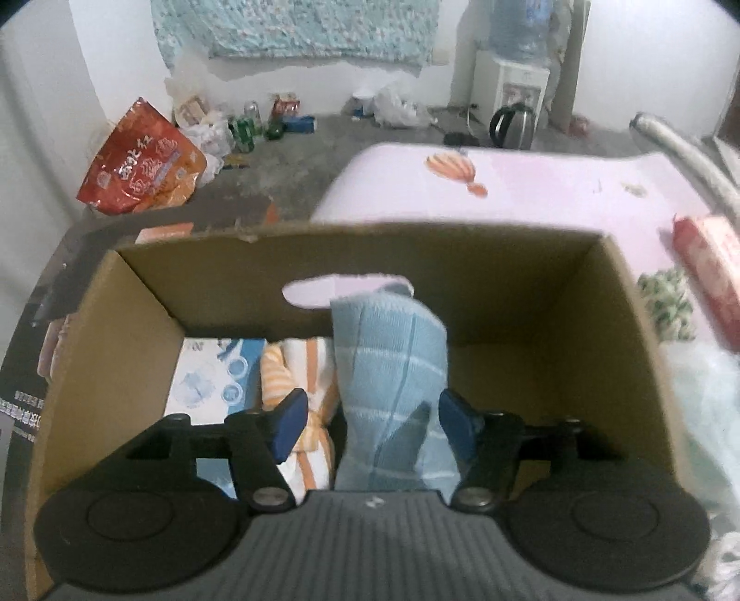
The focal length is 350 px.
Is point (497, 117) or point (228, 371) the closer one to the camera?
point (228, 371)

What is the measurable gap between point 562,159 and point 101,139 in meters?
1.274

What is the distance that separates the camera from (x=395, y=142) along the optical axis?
1.304 m

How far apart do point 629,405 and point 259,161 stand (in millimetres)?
1429

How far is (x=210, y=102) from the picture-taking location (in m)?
1.259

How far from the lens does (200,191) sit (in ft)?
3.760

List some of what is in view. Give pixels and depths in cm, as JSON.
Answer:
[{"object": "blue cloth", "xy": [393, 379], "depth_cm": 18.4}, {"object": "striped cloth", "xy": [301, 370], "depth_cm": 20.6}, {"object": "box", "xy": [555, 287], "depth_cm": 19.2}]

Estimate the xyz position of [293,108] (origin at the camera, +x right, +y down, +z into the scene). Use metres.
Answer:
(-0.368, -0.966, 1.376)

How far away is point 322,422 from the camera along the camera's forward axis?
201 millimetres

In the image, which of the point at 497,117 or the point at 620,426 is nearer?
the point at 620,426

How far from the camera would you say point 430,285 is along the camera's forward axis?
8.19 inches

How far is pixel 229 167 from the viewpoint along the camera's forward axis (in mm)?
1232

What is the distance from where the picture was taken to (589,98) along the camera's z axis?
1.318m

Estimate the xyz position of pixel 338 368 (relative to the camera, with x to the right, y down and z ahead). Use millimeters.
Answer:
(-20, 31, 203)

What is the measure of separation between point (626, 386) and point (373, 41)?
1614mm

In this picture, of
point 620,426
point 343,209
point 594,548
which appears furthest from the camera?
point 343,209

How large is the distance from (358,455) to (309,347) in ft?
0.241

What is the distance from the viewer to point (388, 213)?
33.5 cm
